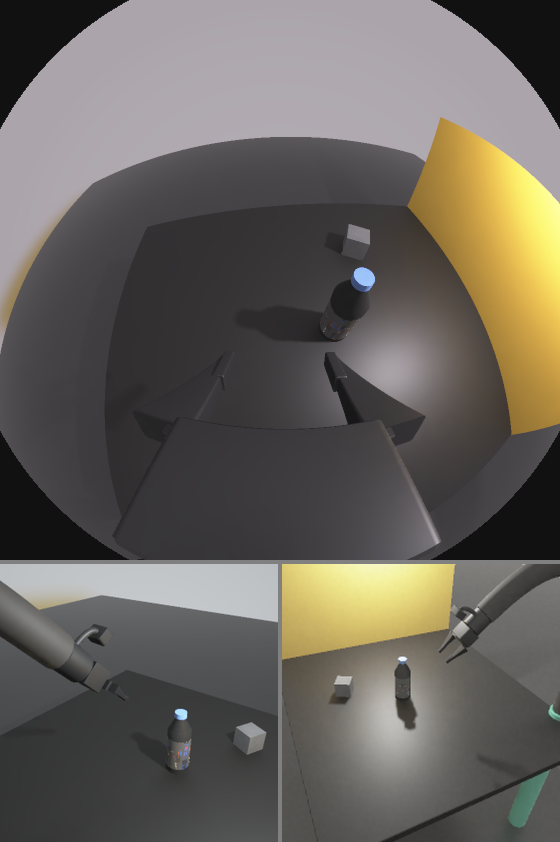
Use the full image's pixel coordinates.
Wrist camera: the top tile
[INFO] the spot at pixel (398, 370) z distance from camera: 0.320 m
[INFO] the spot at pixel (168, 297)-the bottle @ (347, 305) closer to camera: the bottle @ (347, 305)
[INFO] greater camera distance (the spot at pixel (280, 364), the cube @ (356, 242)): the cube @ (356, 242)
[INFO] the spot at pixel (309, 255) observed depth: 0.491 m
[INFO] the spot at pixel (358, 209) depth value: 0.625 m
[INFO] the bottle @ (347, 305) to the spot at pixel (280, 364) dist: 0.169 m
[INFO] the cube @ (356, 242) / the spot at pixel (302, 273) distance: 0.152 m
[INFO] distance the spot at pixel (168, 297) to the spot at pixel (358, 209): 0.644 m
